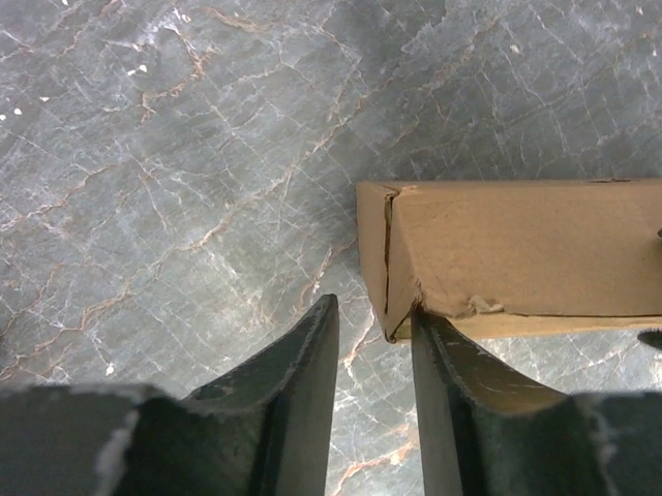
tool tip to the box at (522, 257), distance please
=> 2.0in
